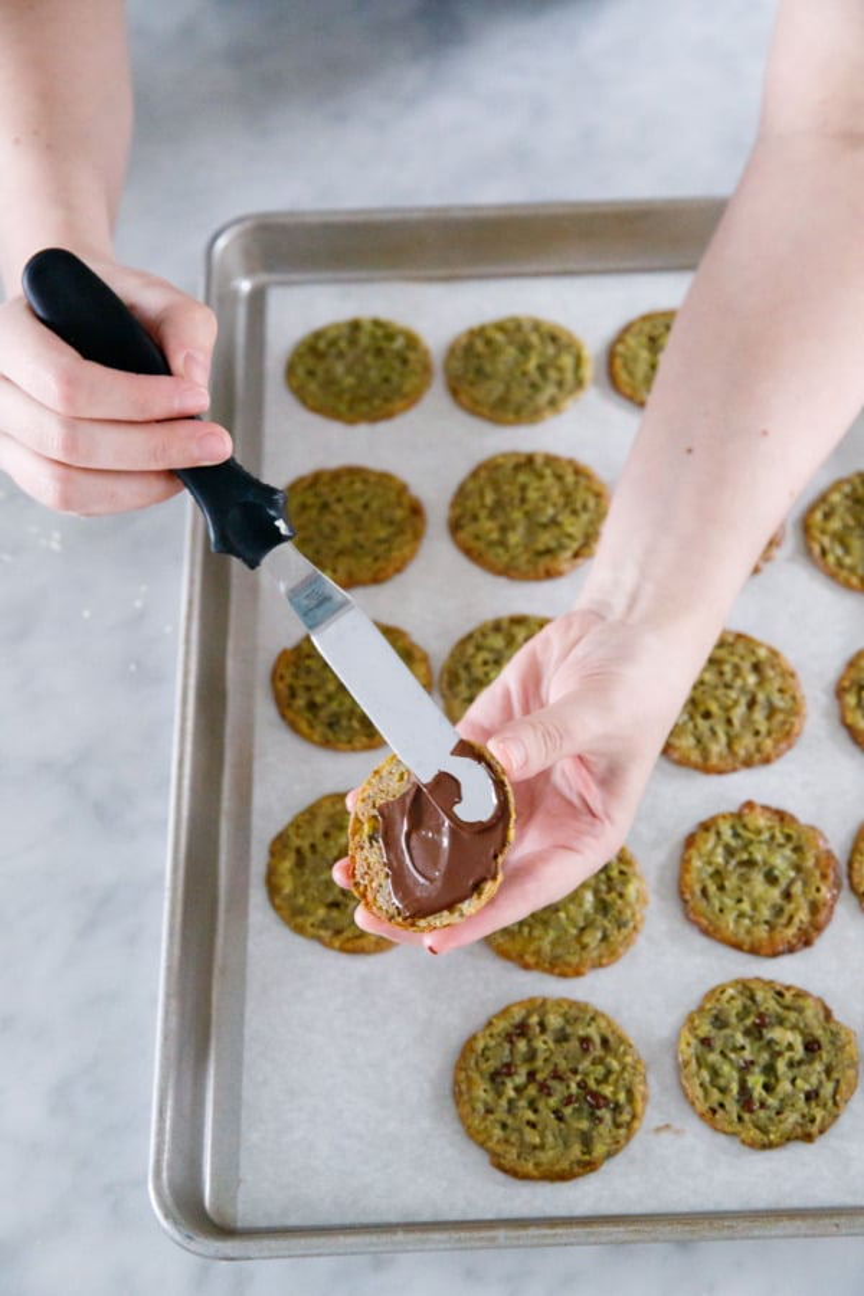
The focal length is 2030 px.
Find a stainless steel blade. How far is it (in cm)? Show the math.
Location: (379, 681)
Opposite edges: (275, 549), (488, 817)
Size in pixels = √((488 - 275)² + (817 - 549)²) = 342 px
Physical size ≈ 11.0 cm
Depth = focal length × physical size / size in pixels = 2030 × 11.0 / 342 = 65.3 cm
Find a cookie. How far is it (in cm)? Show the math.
Location: (425, 847)
Opposite edges: (356, 894), (510, 789)
Size in pixels = √((510 - 356)² + (894 - 789)²) = 186 px
Physical size ≈ 6.0 cm
Depth = focal length × physical size / size in pixels = 2030 × 6.0 / 186 = 65.5 cm
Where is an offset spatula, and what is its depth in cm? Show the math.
Location: (265, 542)
Opposite edges: (41, 252), (486, 818)
Size in pixels = √((486 - 41)² + (818 - 252)²) = 720 px
Physical size ≈ 23.2 cm
Depth = focal length × physical size / size in pixels = 2030 × 23.2 / 720 = 65.4 cm
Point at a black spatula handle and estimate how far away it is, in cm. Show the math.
Location: (136, 352)
Opposite edges: (38, 254), (271, 547)
Size in pixels = √((271 - 38)² + (547 - 254)²) = 374 px
Physical size ≈ 12.1 cm
Depth = focal length × physical size / size in pixels = 2030 × 12.1 / 374 = 65.7 cm
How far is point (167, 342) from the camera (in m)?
0.673
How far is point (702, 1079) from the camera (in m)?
0.730
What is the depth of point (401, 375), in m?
0.903
